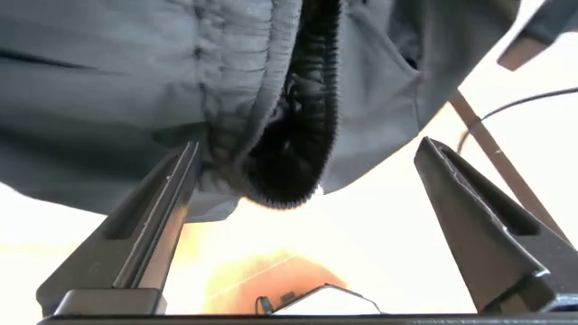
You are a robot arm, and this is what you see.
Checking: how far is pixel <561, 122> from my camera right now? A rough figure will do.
1.00 m.

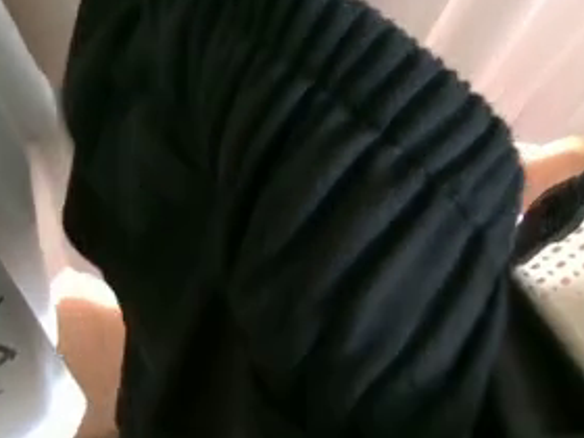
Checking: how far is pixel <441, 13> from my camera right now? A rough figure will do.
0.96 m.

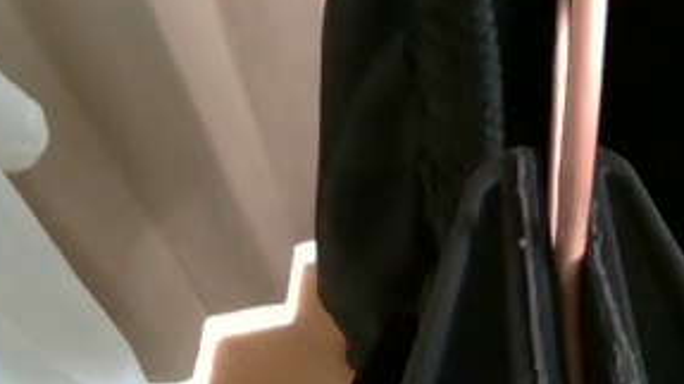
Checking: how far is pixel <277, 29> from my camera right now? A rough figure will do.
1.12 m.

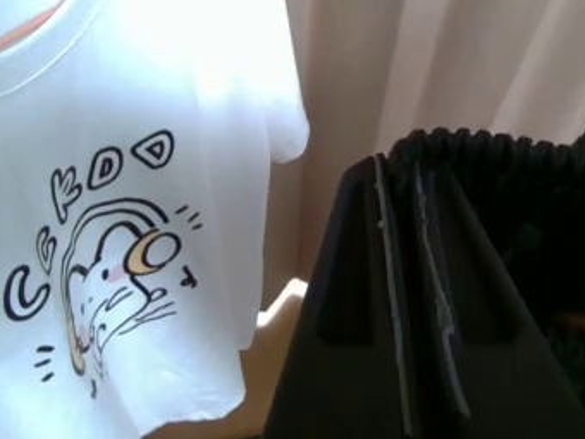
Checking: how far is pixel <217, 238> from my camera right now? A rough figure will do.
0.58 m.

